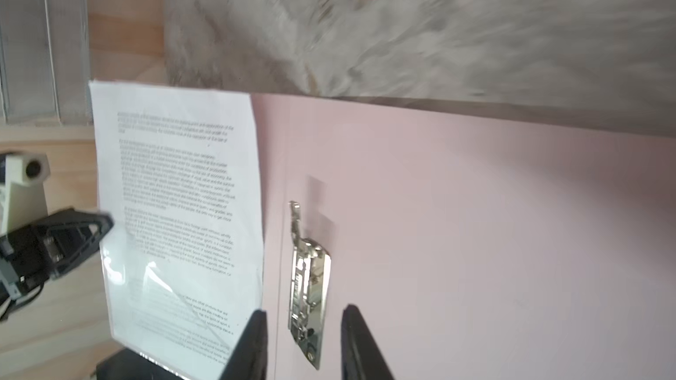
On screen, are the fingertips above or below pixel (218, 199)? The fingertips appear below pixel (218, 199) in the shot.
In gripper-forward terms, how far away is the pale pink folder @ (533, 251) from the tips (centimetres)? Estimated 2.5 cm.
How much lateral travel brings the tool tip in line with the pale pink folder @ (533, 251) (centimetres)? Close to 9.4 cm to the right.
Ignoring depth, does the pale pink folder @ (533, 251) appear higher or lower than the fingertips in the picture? The pale pink folder @ (533, 251) is higher in the picture.
